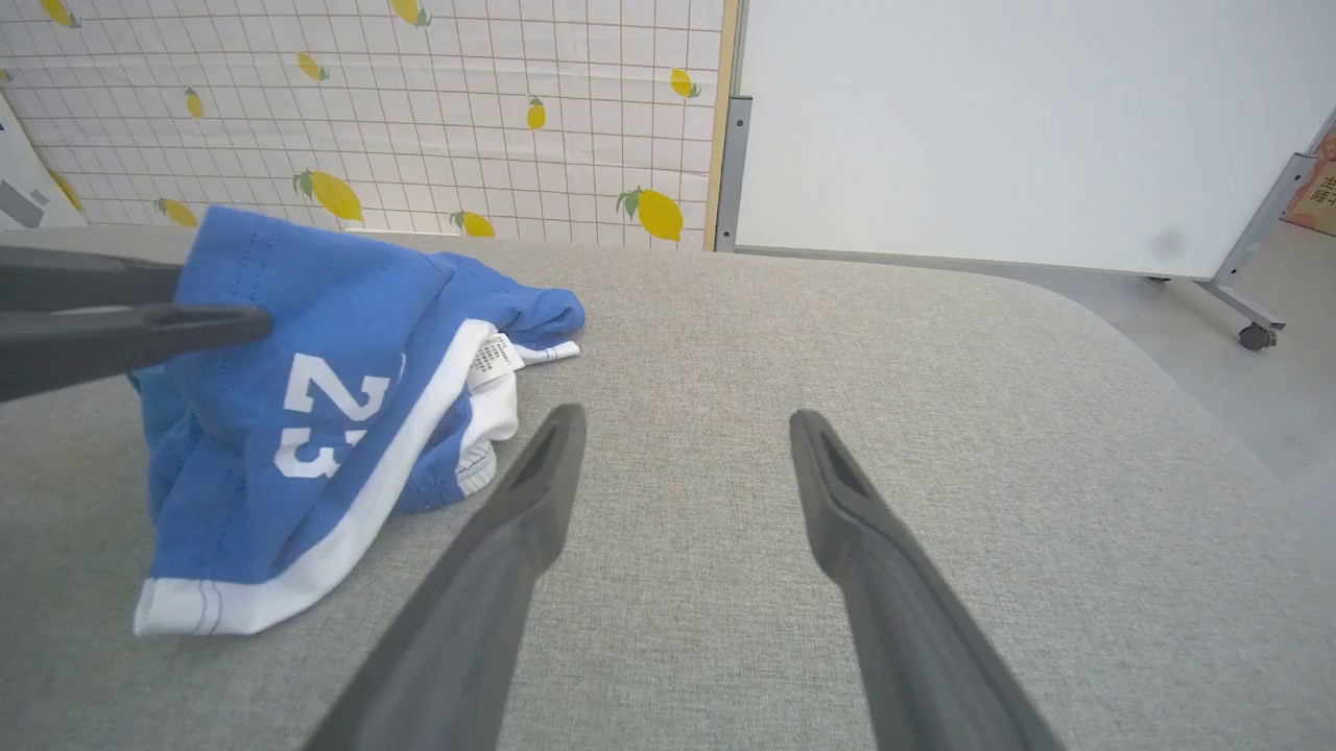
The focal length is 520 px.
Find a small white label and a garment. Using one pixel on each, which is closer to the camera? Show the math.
Small white label: at (498, 361), depth ~ 24.0 cm
Garment: at (321, 429), depth ~ 17.8 cm
Depths: 17.8 < 24.0
Closer: garment
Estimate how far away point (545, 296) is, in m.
0.293
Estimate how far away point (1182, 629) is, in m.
0.190
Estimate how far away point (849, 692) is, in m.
0.171
